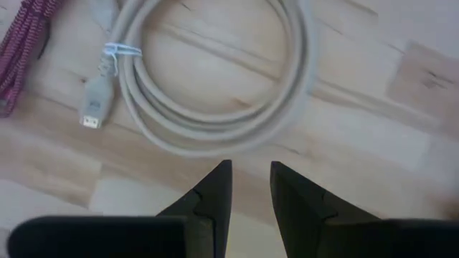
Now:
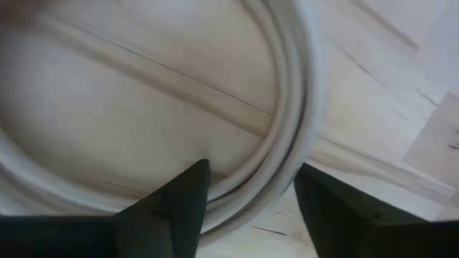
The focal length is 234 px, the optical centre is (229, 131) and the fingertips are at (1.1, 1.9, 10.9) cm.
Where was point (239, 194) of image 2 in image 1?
[255, 117]
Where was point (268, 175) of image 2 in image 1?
[277, 104]
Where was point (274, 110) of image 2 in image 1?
[284, 64]
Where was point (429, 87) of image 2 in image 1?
[393, 41]
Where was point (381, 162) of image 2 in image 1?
[367, 97]
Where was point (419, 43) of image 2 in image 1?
[378, 13]
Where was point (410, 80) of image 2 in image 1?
[377, 37]
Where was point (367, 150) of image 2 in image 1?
[353, 88]
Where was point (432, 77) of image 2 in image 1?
[394, 33]
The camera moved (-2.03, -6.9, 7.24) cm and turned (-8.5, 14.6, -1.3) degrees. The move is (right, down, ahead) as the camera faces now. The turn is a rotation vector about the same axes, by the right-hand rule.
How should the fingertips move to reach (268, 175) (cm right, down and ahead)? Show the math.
Same point in image 1: (277, 104)
Lens distortion: small
Corrected for the turn = (277, 104) rotated by (8.5, -14.6, 1.3) degrees = (218, 69)
Parallax in y = 69 - 175 = -106 px
Pixels from centre = 69 - 131 = -62 px
Depth = (focal length * move down - pixels from centre * move ahead) / parallax = (234 * (-6.9) - (-62) * 7.24) / (-106) = (-1614.6 - (-448.88)) / (-106) = -1165.72 / (-106) = 11.0 cm
Right of the camera = (x - centre x) * depth / focal length = (268 - 229) * 11.0 / 234 = 1.8 cm
Down from the camera = (y - centre y) * depth / focal length = (175 - 131) * 11.0 / 234 = 2.1 cm
From the fingertips = (right, down, depth) - fingertips = (1.8, 2.1, 11.0) - (1.1, 1.9, 10.9) = (0.7, 0.2, 0.1) cm
Between the fingers? yes
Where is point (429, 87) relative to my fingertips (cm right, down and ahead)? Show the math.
Same point in image 1: (393, 41)
Lens distortion: small
Corrected for the turn = (393, 41) rotated by (8.5, -14.6, 1.3) degrees = (325, 17)
Parallax in x = 325 - 429 = -104 px
Pixels from centre = 325 - 229 = 96 px
Depth = (focal length * move right - pixels from centre * move ahead) / parallax = (234 * (-2.03) - 96 * 7.24) / (-104) = (-475.02 - 695.04) / (-104) = -1170.06 / (-104) = 11.3 cm
Right of the camera = (x - centre x) * depth / focal length = (429 - 229) * 11.3 / 234 = 9.7 cm
Down from the camera = (y - centre y) * depth / focal length = (87 - 131) * 11.3 / 234 = -2.1 cm
From the fingertips = (right, down, depth) - fingertips = (9.7, -2.1, 11.3) - (1.1, 1.9, 10.9) = (8.6, -4.0, 0.4) cm
Between the fingers? no
